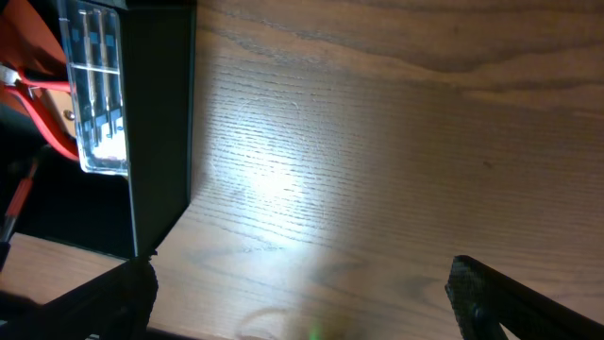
Gripper needs to face the pliers @ (22,79). What's the shift across and up/down? In mm, please.
Answer:
205 to the left and 38 up
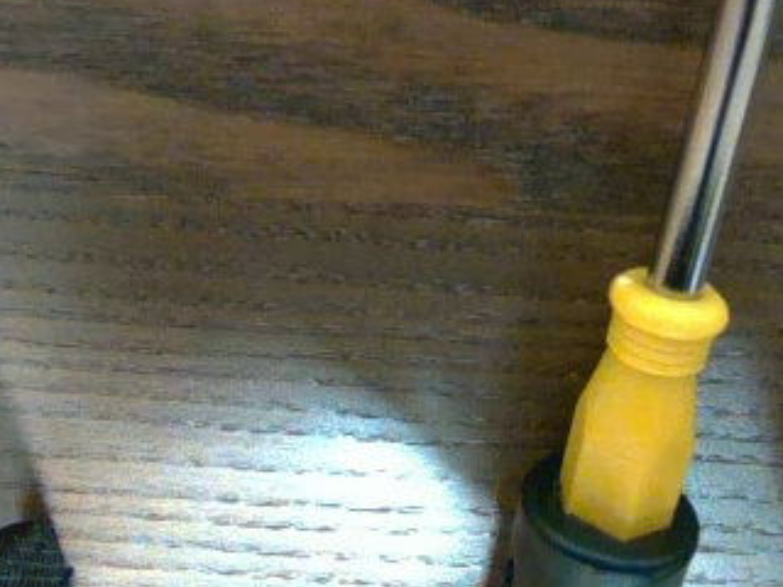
Gripper needs to face the screwdriver. What's the shift across and up/down? In mm, please.
Answer:
15 to the right and 18 up
